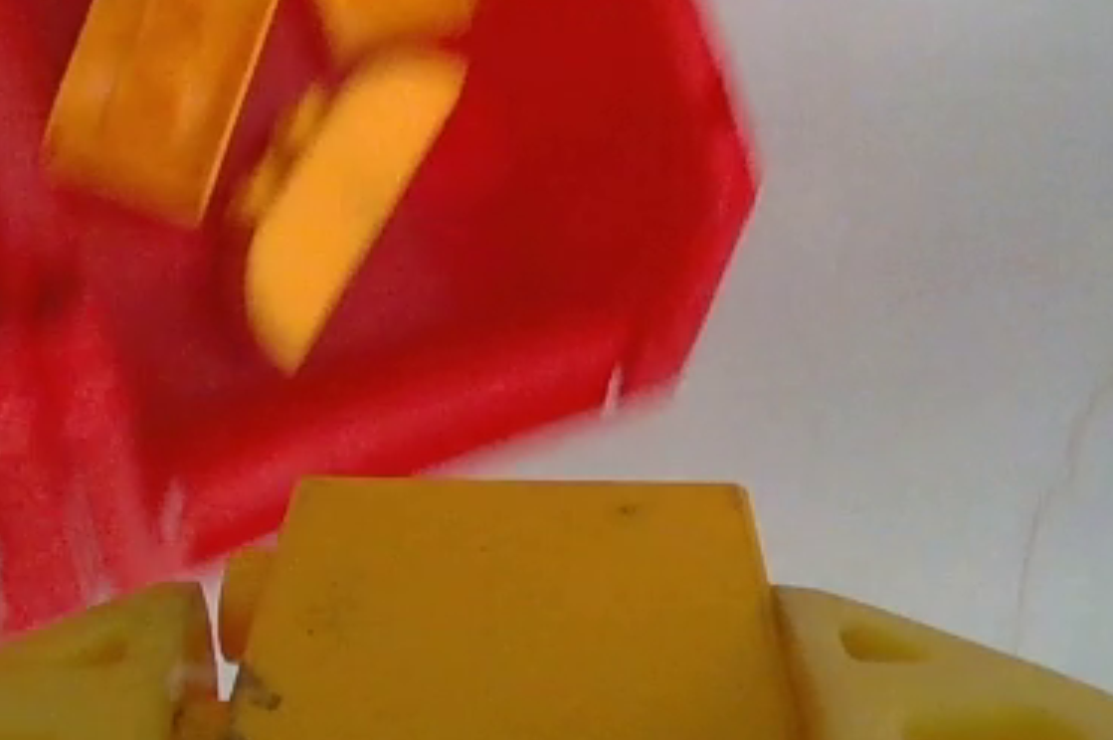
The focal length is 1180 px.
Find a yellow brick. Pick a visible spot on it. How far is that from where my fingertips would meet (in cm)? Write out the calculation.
Where the fingertips would meet: at (489, 658), depth ≈ 9.4 cm
Yellow brick: at (514, 628), depth ≈ 8.4 cm
Ahead = object depth - fingertip depth = 8.4 - 9.4 = -1.0 cm
Right of the fingertips ≈ 0.2 cm
Down from the fingertips ≈ -0.6 cm
Straight-line distance = sqrt(ahead^2 + right^2 + down^2) = sqrt((-1.0)^2 + 0.2^2 + (-0.6)^2) = 1.2 cm
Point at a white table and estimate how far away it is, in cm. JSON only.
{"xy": [1066, 105], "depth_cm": 33.7}
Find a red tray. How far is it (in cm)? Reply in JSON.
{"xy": [663, 210], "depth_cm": 21.5}
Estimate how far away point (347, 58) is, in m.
0.251
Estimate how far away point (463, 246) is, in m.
0.261
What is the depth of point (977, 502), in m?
0.314
